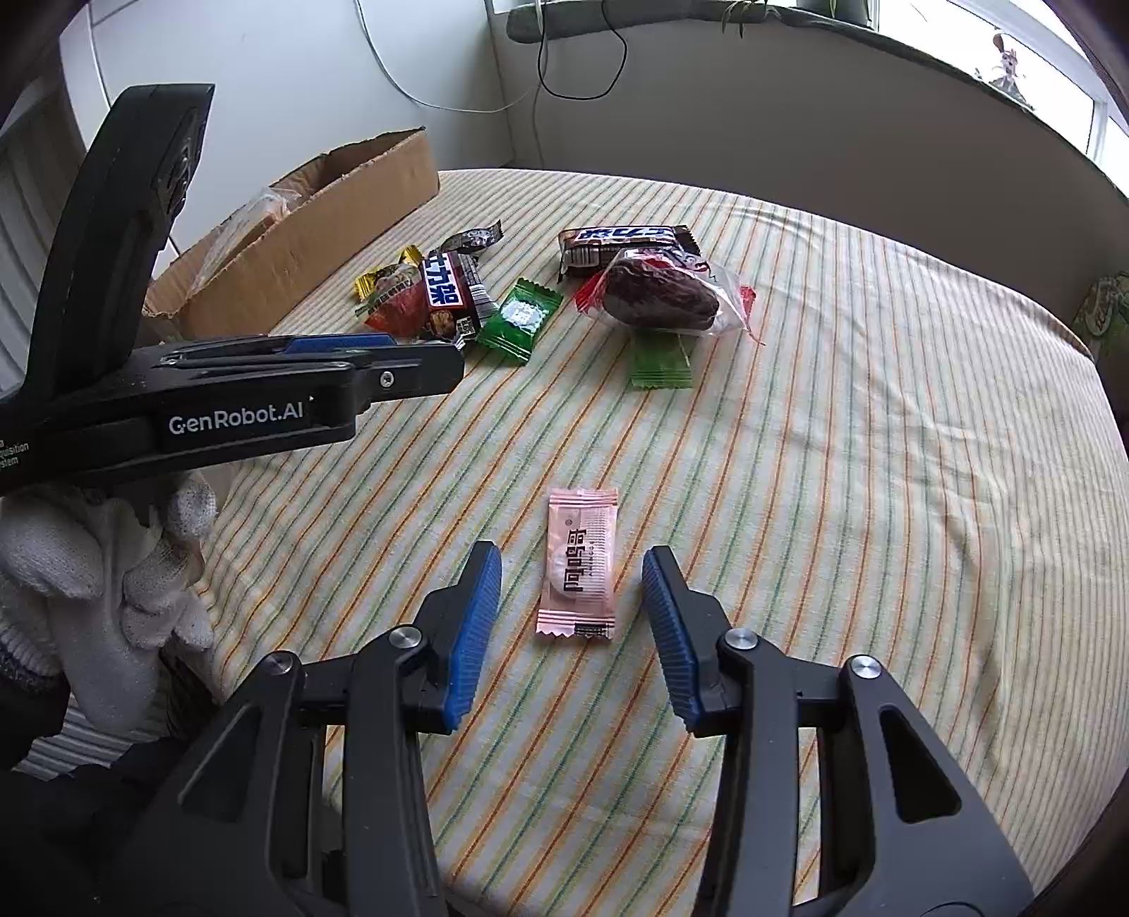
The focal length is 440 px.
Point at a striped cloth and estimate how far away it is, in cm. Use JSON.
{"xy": [903, 479], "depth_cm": 13.0}
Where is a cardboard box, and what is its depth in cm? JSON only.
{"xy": [358, 189], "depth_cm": 24.4}
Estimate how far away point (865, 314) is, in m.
0.18
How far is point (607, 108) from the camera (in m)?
0.54
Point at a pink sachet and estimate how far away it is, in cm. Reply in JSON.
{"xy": [578, 603], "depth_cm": 11.9}
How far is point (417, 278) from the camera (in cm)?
20.9
